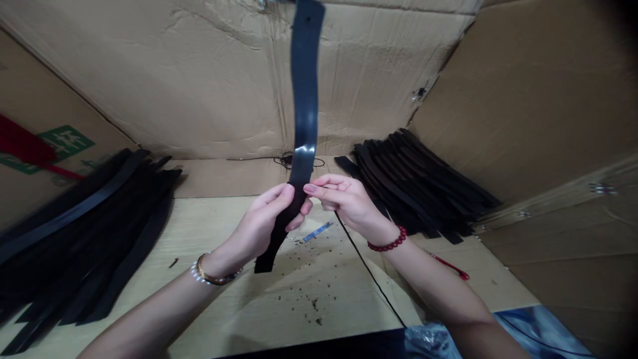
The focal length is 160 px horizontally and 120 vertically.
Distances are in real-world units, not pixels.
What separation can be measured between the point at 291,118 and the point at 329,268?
1.696ft

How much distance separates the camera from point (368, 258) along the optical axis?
1.053ft

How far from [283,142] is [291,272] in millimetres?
481

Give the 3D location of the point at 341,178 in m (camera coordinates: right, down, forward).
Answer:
(0.033, -0.005, 0.214)

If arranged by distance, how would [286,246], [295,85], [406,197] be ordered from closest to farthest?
[295,85] < [286,246] < [406,197]

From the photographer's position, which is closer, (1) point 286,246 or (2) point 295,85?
(2) point 295,85

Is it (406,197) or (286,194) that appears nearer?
(286,194)

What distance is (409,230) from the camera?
35.6 cm

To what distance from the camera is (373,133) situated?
0.567 metres

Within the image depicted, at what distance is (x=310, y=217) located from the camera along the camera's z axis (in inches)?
16.13

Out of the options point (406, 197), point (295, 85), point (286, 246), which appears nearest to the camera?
point (295, 85)

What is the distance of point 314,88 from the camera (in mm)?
155

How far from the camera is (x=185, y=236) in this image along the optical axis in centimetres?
33.8

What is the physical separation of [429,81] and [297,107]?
48.7 centimetres

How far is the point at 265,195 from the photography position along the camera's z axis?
194 mm

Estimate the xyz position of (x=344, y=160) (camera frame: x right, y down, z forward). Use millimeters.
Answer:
(102, -99, 591)

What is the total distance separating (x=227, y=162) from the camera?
22.03 inches

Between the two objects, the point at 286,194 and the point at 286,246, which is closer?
the point at 286,194

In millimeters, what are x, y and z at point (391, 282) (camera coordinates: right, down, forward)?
(139, 253, 290)

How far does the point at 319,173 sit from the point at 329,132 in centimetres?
18.8

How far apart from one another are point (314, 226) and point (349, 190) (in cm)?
22.1

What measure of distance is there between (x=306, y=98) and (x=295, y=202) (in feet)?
0.510

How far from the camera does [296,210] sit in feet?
0.676
